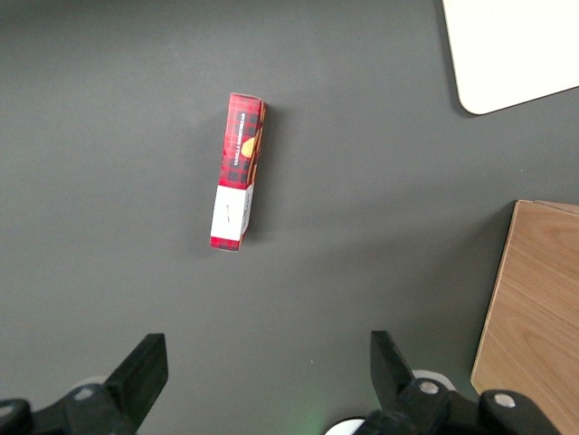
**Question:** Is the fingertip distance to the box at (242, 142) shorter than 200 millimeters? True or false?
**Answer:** False.

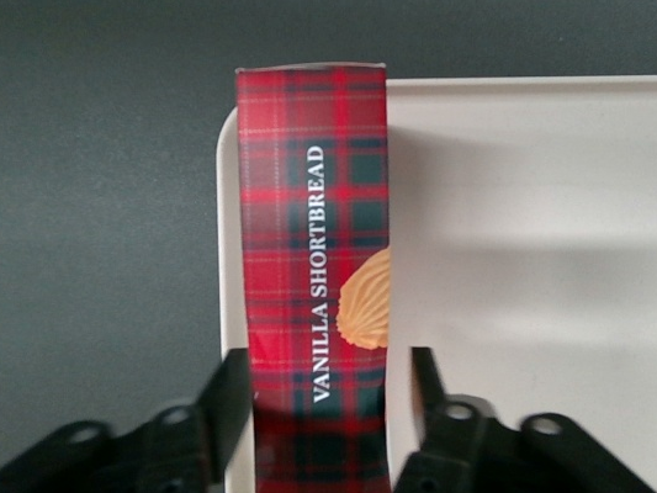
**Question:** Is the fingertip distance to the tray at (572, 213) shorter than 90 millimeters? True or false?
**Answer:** False.

